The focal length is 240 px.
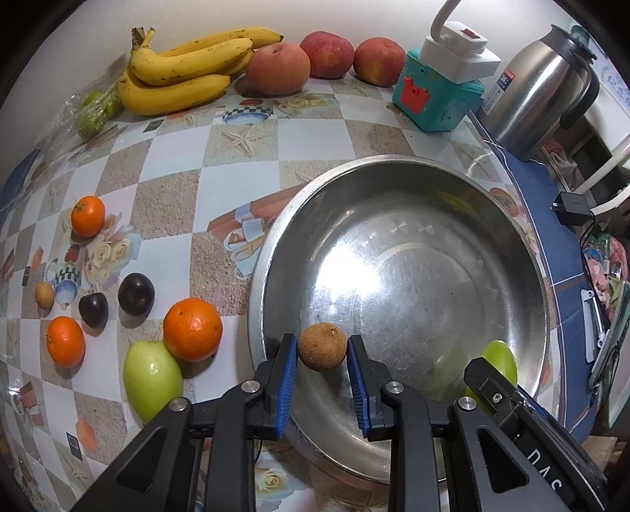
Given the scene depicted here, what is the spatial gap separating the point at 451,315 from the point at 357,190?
0.12 metres

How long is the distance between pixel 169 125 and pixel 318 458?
12.49 inches

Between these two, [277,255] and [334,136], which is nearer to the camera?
[277,255]

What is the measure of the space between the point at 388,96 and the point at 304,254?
0.862 ft

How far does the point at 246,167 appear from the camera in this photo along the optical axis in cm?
17.7

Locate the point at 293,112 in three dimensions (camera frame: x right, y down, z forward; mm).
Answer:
(-26, -170, 206)

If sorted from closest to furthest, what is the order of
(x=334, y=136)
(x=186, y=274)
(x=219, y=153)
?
1. (x=186, y=274)
2. (x=219, y=153)
3. (x=334, y=136)

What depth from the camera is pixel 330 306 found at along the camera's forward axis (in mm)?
153

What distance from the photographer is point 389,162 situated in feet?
0.51

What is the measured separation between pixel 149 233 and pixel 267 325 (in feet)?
0.42

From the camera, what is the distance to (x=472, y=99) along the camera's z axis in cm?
17.4

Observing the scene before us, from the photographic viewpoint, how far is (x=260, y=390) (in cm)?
7.3

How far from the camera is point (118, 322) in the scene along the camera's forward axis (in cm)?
13.1

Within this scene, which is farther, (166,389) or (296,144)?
(296,144)

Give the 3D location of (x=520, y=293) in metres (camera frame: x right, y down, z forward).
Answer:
(0.179, 0.014, 0.160)

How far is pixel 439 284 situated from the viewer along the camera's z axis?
0.551ft

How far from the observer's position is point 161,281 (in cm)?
14.5

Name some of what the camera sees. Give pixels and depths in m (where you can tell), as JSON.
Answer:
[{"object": "teal box", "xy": [437, 95], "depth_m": 0.174}, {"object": "black charger", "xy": [571, 207]}, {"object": "steel kettle", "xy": [540, 87]}, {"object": "small brown round fruit", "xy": [322, 345], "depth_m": 0.116}, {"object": "large steel bowl", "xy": [433, 205], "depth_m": 0.180}, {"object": "green fruit", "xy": [152, 378], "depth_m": 0.098}]
